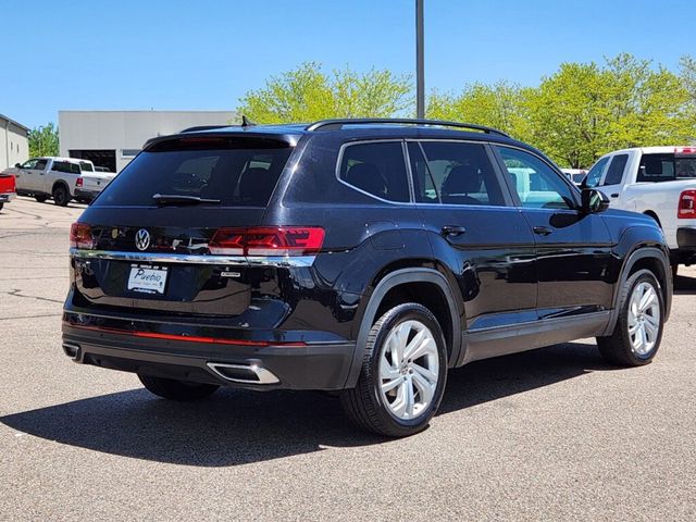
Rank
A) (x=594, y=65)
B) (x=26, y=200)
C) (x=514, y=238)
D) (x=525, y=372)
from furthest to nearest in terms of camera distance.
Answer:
(x=594, y=65)
(x=26, y=200)
(x=525, y=372)
(x=514, y=238)

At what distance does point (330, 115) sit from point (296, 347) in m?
57.5

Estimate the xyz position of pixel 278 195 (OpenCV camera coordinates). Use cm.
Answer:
(-36, -35, 480)

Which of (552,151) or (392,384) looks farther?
(552,151)

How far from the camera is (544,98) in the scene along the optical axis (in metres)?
59.8

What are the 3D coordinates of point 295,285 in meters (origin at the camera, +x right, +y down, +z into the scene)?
(-0.27, 0.13, 4.67)

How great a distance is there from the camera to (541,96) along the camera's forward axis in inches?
2413

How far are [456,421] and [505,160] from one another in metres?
1.92

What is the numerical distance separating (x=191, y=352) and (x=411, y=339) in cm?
133

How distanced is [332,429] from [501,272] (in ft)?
4.94

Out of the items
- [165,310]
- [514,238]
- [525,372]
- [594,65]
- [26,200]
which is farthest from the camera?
[594,65]

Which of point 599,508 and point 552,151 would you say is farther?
point 552,151

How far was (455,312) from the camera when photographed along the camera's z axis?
18.3ft

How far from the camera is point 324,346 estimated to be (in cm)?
479

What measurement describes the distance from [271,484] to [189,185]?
1767 mm

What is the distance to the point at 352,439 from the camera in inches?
208

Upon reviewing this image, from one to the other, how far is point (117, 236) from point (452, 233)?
1990mm

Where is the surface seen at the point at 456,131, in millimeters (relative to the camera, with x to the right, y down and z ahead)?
(745, -895, 6281)

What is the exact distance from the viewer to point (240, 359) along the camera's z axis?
4.65m

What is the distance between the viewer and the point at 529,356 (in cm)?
822

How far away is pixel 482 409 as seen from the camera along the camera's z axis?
19.8 ft

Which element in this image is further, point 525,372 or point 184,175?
point 525,372

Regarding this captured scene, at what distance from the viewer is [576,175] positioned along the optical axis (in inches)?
1280
